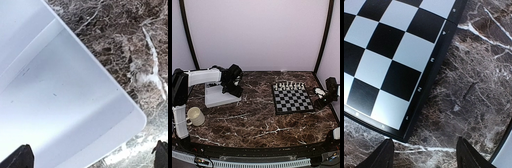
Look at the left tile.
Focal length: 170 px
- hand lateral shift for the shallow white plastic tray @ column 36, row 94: 0.06 m to the left.
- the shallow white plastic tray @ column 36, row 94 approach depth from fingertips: 0.07 m.
